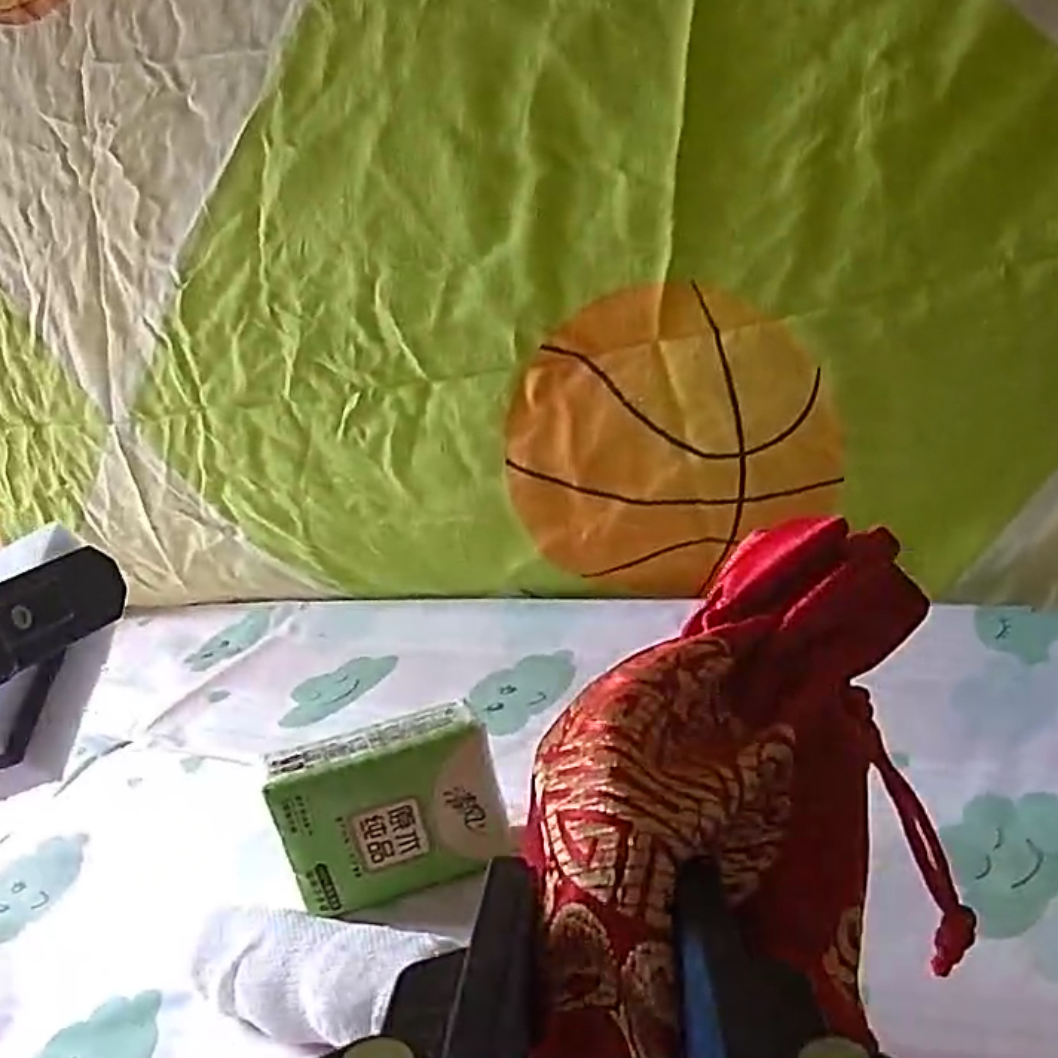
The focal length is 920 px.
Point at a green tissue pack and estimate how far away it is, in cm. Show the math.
Position in the image: (388, 809)
Edges: (283, 842), (495, 778)
Size in the image = √((495 − 283)² + (842 − 778)²) = 221 px
Real size ≈ 6.6 cm
Depth = focal length × real size ÷ size in the image = 920 × 6.6 ÷ 221 = 27.5 cm
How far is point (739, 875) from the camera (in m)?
0.120
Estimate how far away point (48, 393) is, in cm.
47.7
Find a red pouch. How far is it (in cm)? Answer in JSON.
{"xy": [727, 742], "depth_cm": 12.7}
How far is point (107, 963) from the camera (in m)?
0.260
